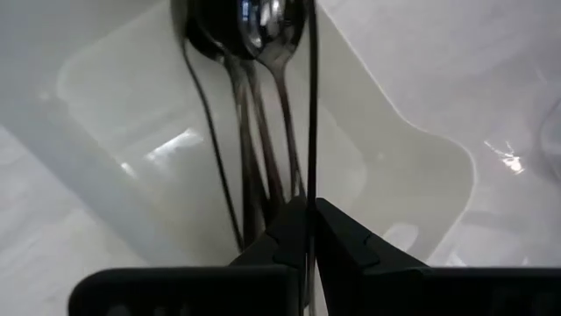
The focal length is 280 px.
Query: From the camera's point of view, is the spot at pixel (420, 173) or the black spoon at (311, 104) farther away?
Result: The spot at pixel (420, 173), by depth.
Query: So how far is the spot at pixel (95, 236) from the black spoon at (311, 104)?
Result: Straight line: 15.8 centimeters.
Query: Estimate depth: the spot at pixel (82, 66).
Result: The camera is 16.6 centimeters from the spot at pixel (82, 66).
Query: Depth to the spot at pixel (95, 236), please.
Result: Estimated at 16.7 centimeters.
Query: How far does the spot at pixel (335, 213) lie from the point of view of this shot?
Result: Close to 8.9 centimeters.
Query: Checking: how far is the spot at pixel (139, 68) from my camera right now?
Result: Around 17.4 centimeters.
